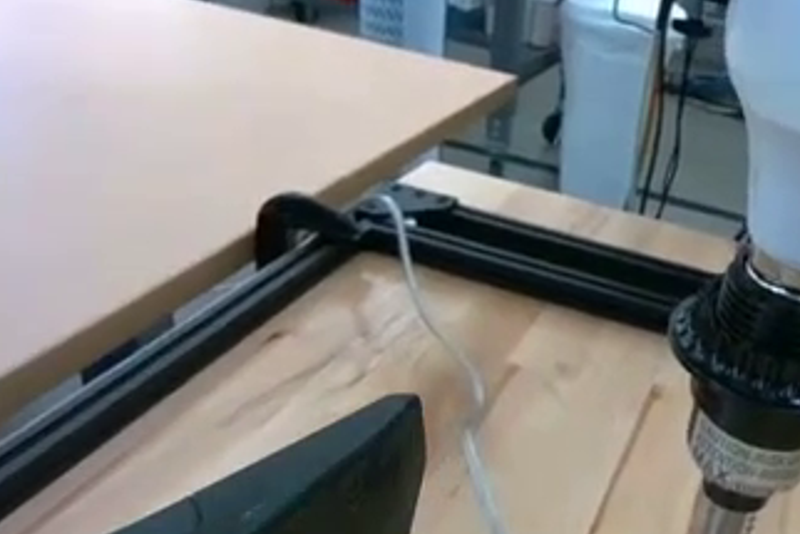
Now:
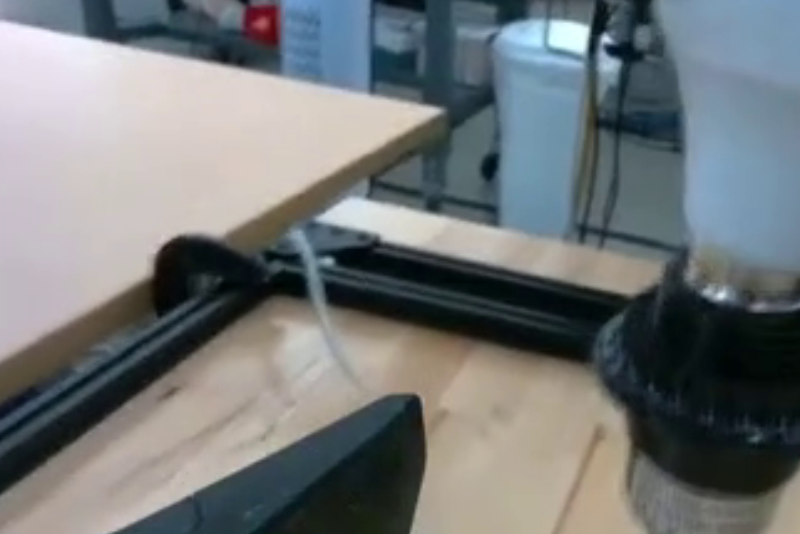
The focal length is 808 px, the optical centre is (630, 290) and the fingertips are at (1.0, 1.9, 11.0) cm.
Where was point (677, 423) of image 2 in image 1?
[733, 386]
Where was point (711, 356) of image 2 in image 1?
[764, 335]
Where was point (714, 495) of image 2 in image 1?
[761, 446]
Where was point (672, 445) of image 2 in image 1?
[728, 404]
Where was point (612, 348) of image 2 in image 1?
[684, 324]
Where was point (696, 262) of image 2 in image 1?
[756, 262]
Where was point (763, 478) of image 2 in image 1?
out of view
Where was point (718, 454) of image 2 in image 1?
[765, 413]
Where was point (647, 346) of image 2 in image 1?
[712, 324]
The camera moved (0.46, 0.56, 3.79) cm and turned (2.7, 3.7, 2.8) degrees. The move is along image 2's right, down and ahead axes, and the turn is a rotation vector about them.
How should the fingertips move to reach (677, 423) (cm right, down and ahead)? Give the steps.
Same point in image 1: (733, 386)
Lens distortion: small
Corrected for the turn = (733, 386) rotated by (-2.7, -3.7, -2.8) degrees = (686, 420)
Shift in x = 686 - 677 = 9 px, too small to triangulate
Depth ~ 14.5 cm
Right of the camera = (x - centre x) * depth / focal length = (677 - 630) * 14.5 / 808 = 0.8 cm
Down from the camera = (y - centre y) * depth / focal length = (423 - 290) * 14.5 / 808 = 2.4 cm
From the fingertips = (right, down, depth) - fingertips = (0.8, 2.4, 14.5) - (1.0, 1.9, 11.0) = (-0.2, 0.5, 3.5) cm
Is that point where the fingertips would close? no
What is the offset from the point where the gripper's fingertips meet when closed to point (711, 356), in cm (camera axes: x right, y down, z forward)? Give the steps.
Same point in image 1: (764, 335)
Lens distortion: small
Corrected for the turn = (764, 335) rotated by (-2.7, -3.7, -2.8) degrees = (714, 367)
Shift in y = 367 - 356 = 11 px
Pixels from centre = 367 - 290 = 77 px
Depth = (focal length * move down - pixels from centre * move ahead) / shift = (808 * 0.56 - 77 * 3.79) / 11 = (452.48 - 291.83) / 11 = 160.65 / 11 = 14.6 cm
Right of the camera = (x - centre x) * depth / focal length = (711 - 630) * 14.6 / 808 = 1.5 cm
Down from the camera = (y - centre y) * depth / focal length = (356 - 290) * 14.6 / 808 = 1.2 cm
From the fingertips = (right, down, depth) - fingertips = (1.5, 1.2, 14.6) - (1.0, 1.9, 11.0) = (0.5, -0.7, 3.6) cm
Is that point where the fingertips would close? no
